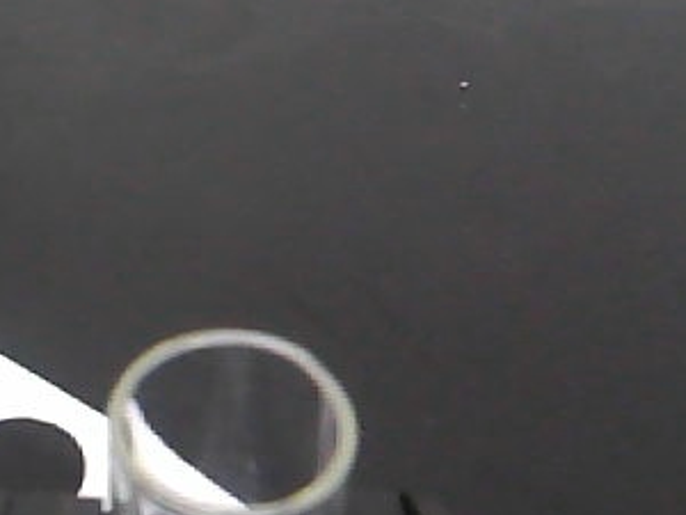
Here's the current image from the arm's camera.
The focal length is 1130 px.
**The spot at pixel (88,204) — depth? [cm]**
39.1 cm

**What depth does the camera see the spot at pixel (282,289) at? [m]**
0.368 m

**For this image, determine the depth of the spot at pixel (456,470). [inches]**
12.6 in

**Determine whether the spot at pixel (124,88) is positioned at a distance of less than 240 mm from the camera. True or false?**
False

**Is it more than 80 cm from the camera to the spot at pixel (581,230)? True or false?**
False

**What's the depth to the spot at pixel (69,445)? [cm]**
19.3 cm

